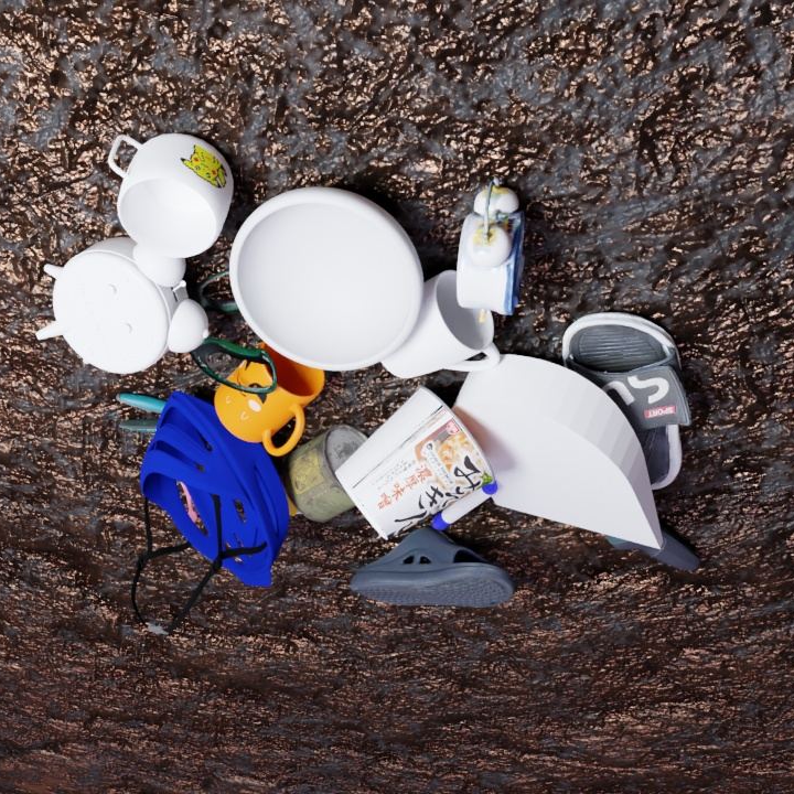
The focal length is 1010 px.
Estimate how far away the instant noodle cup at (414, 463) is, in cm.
102.5
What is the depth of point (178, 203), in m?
0.85
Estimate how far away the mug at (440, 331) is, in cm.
95.6
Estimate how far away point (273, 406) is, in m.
1.01
